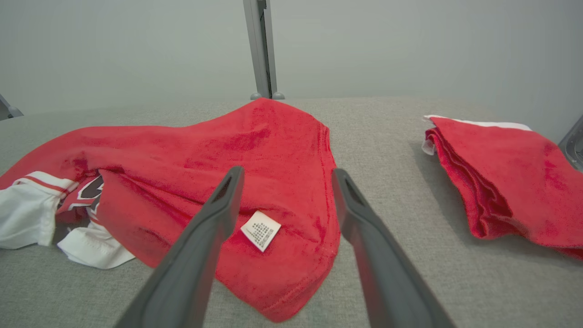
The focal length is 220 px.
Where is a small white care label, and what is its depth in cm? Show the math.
Location: (261, 229)
Opposite edges: (249, 218), (272, 239)
Size in the image = √((272 - 249)² + (239 - 218)²) = 31 px
Real size ≈ 2.5 cm
Distance = focal length · real size / size in the image = 220 · 2.5 / 31 = 17.7 cm
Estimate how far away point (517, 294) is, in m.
0.154
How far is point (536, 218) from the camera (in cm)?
15.7
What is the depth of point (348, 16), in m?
0.555
